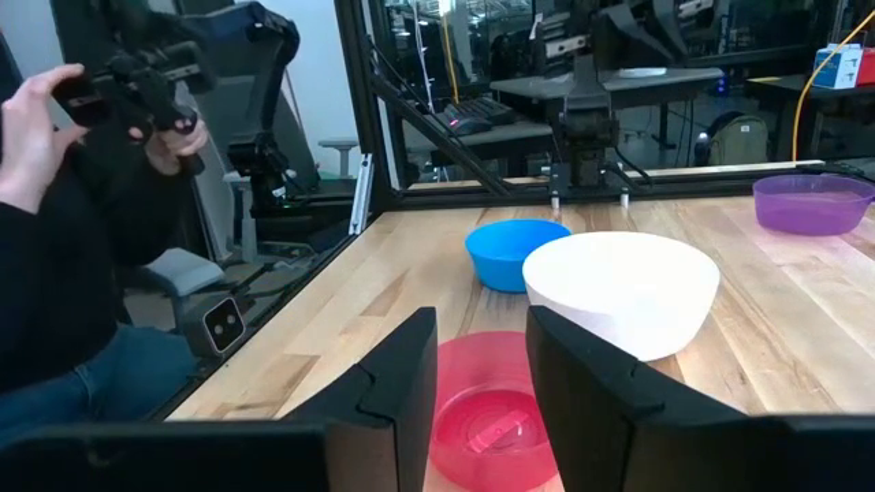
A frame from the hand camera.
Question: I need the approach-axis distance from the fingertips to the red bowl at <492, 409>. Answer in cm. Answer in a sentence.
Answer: The forward offset of the red bowl at <492, 409> from the gripper's fingertips along the gripper's axis is 16.8 centimetres.

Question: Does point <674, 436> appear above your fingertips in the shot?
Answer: No.

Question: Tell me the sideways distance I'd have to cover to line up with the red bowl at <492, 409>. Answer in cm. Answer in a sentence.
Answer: Lining my fingers up with the red bowl at <492, 409> takes a sideways move of 2.6 centimetres right.

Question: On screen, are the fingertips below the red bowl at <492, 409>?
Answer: No.

